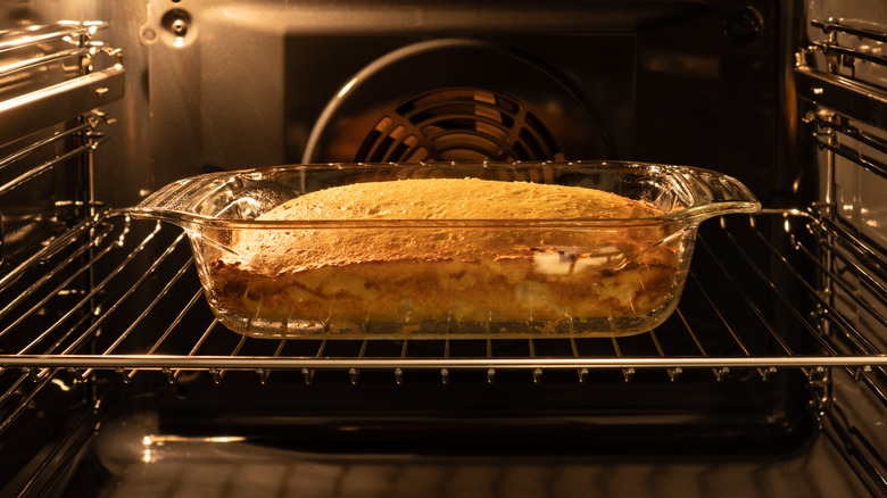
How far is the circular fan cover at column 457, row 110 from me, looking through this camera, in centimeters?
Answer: 93.3
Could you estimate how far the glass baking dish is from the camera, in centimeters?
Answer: 76.0
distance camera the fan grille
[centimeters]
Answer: 93.5
